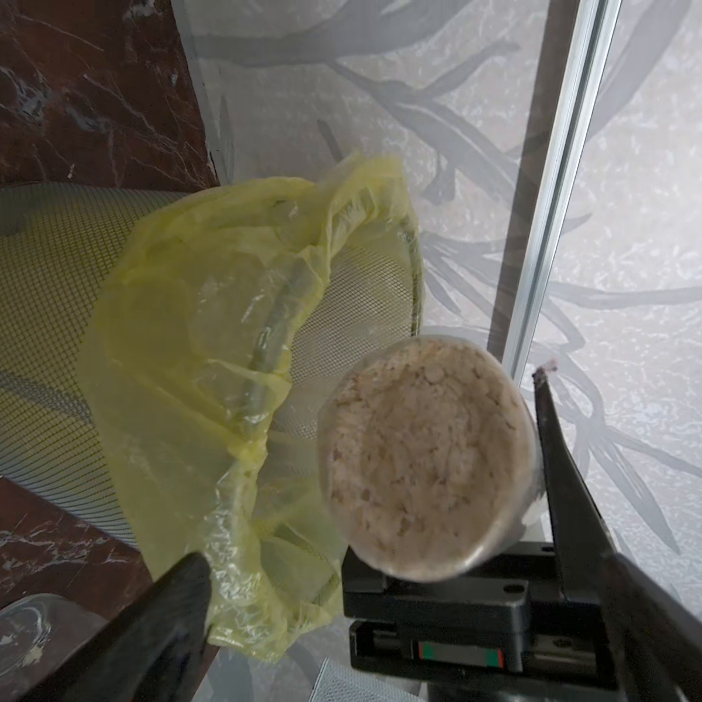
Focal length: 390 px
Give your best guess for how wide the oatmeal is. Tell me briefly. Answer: Roughly 2.5 in.
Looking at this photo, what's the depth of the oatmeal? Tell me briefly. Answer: Its depth is about 4.2 in.
